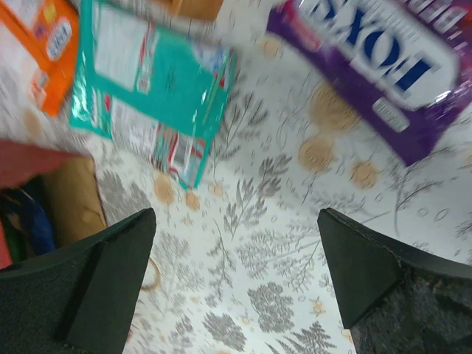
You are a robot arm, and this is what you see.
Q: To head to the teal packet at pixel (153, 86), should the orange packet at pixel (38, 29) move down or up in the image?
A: down
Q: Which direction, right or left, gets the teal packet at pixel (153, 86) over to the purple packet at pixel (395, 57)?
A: right
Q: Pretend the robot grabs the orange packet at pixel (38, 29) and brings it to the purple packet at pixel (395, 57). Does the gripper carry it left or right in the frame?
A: right
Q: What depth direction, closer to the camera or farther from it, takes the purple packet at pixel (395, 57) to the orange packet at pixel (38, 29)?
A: farther
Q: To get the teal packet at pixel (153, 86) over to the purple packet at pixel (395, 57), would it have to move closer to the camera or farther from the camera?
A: closer
